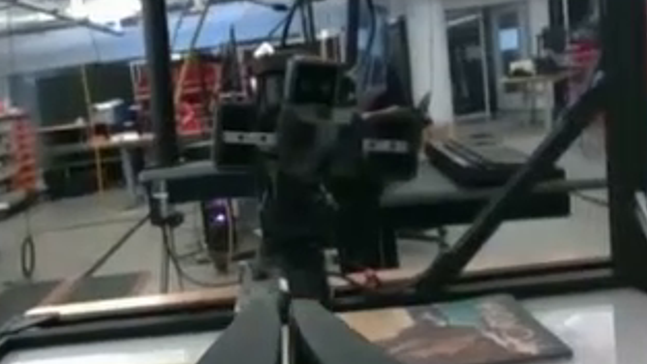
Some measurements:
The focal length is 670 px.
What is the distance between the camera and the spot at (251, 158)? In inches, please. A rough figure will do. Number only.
26
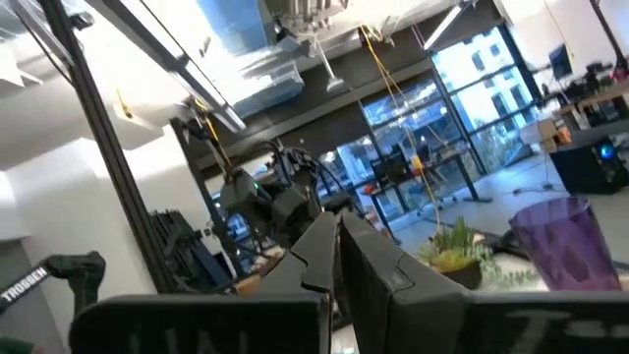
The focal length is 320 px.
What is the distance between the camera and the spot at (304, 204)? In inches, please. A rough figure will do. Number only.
19
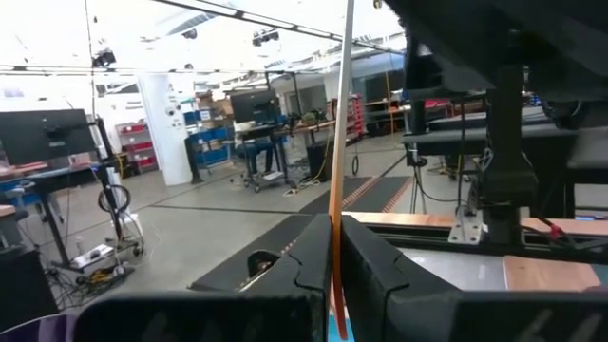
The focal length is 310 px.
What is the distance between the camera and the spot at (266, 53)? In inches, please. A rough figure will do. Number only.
222
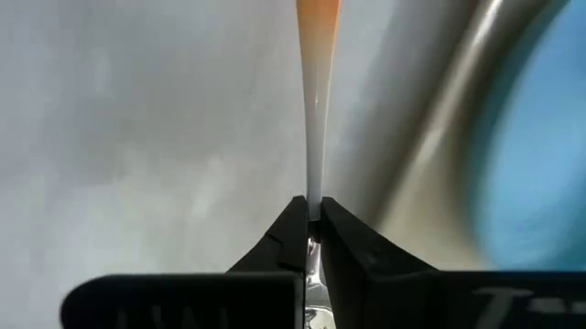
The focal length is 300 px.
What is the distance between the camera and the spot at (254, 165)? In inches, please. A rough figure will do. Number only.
6
